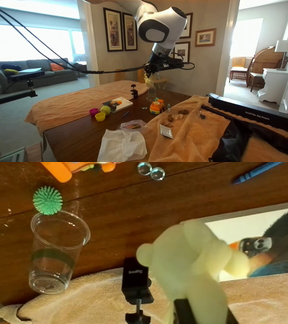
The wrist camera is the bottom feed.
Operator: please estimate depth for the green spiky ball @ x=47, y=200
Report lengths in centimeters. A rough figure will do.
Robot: 43 cm
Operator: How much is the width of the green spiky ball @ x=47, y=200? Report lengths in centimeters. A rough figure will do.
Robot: 4 cm
